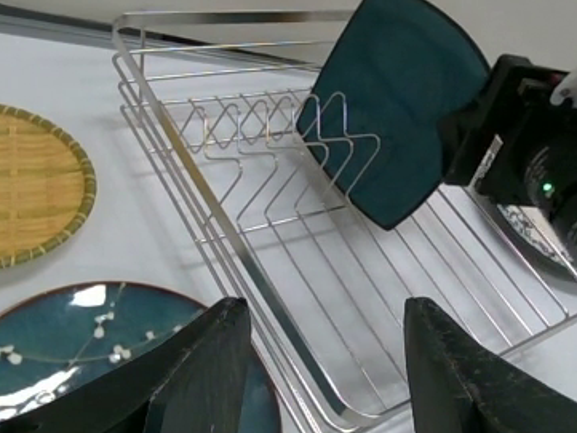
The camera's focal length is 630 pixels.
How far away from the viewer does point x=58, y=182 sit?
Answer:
53.6 cm
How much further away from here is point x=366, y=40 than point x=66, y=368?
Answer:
14.6 cm
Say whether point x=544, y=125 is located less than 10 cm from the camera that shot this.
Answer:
No
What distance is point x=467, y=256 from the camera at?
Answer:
63.7 cm
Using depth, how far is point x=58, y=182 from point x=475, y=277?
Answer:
39.8 cm
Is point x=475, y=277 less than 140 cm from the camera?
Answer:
Yes
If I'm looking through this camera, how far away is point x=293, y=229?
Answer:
59.4 cm
